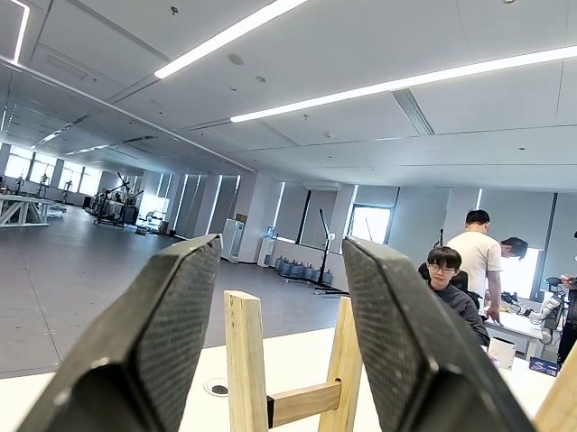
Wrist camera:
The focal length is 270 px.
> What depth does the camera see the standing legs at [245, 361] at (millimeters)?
~189 mm
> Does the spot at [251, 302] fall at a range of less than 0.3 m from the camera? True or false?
true
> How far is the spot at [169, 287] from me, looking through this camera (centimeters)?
~6 cm
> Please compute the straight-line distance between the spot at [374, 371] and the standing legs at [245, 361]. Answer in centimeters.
~14 cm
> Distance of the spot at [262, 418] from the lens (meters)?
~0.19 m
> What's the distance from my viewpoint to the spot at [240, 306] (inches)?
~8 in
